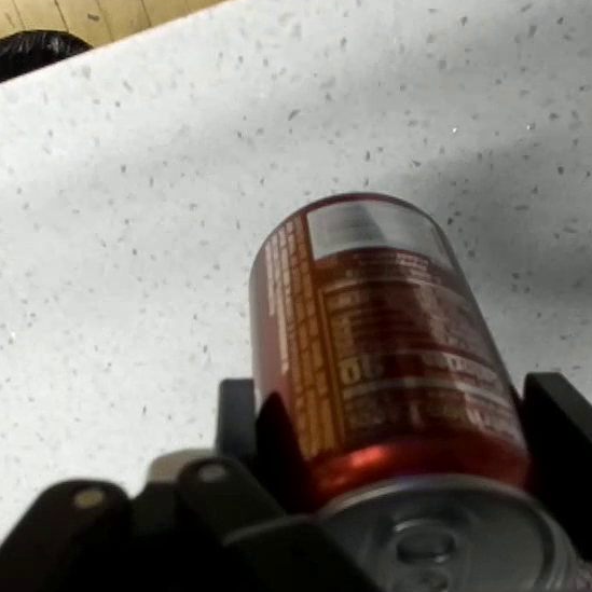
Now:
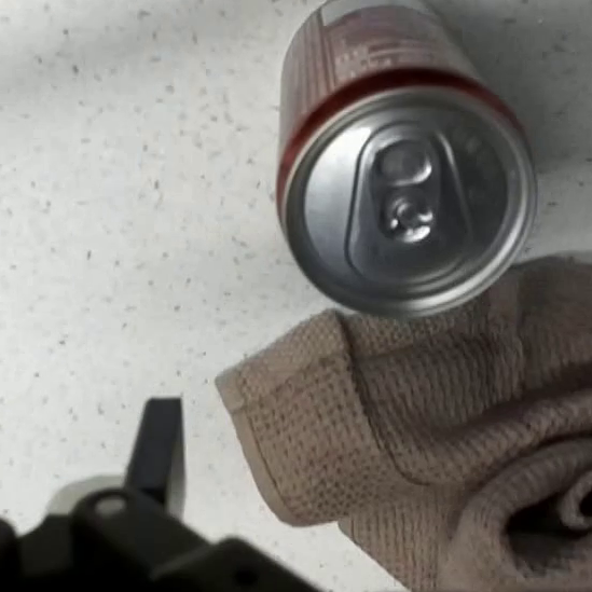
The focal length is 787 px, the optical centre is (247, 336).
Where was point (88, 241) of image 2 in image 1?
[144, 397]
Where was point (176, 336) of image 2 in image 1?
hidden
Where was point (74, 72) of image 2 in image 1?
[134, 254]
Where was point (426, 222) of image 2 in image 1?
moved
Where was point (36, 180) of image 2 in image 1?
[99, 344]
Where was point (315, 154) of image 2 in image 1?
moved
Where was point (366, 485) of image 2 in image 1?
out of view
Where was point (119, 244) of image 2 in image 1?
[171, 400]
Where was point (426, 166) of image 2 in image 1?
moved
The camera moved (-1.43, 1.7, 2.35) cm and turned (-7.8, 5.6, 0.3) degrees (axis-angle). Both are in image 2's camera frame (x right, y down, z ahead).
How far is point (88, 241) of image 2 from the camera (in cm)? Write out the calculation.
Same point in image 1: (144, 397)
Lens distortion: small
With the camera's turn undone = (144, 397) rotated by (7.8, -5.6, -0.3) degrees = (65, 290)
Parallax in y = 290 - 241 = 49 px
Pixels from centre = 290 - 336 = -46 px
Depth = (focal length * move down - pixels from centre * move ahead) / parallax = (787 * 1.7 - (-46) * 2.35) / 49 = (1337.9 - (-108.1)) / 49 = 1446 / 49 = 29.5 cm
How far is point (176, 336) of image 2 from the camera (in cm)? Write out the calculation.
Same point in image 1: hidden, so can't triangulate
Depth by eye ≈ 31.8 cm
